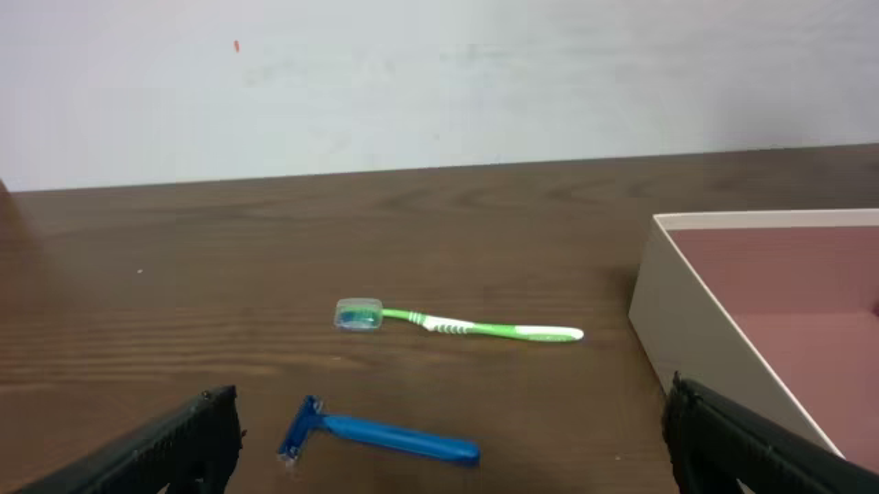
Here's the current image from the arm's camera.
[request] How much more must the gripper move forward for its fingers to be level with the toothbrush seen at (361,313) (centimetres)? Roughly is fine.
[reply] 22 cm
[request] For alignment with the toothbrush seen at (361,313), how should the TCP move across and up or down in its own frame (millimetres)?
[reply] 62 mm left, 127 mm down
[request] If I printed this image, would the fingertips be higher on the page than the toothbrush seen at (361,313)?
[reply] no
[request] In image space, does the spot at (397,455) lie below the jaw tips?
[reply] yes
